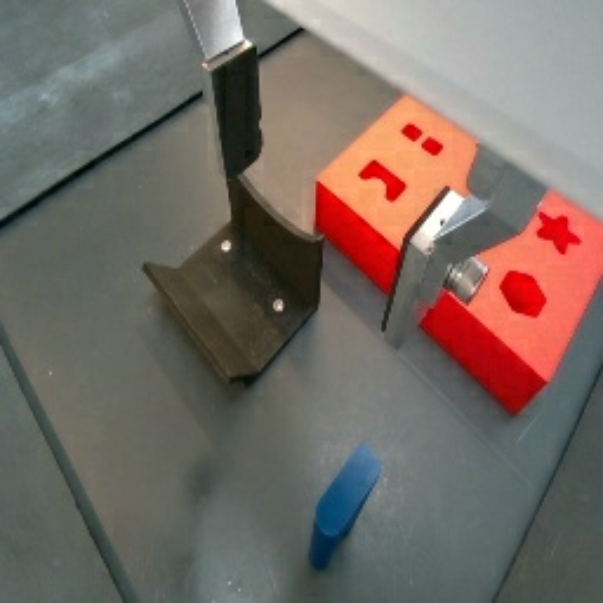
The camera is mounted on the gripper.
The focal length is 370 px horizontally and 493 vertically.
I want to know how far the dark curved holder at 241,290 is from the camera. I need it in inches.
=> 13.7 inches.
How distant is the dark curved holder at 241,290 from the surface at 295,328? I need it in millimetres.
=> 60 millimetres.
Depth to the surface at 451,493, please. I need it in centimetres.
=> 27.7 centimetres.
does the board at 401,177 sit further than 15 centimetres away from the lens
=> Yep.
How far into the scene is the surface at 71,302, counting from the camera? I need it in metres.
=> 0.350 metres.
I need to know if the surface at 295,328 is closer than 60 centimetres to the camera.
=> Yep.
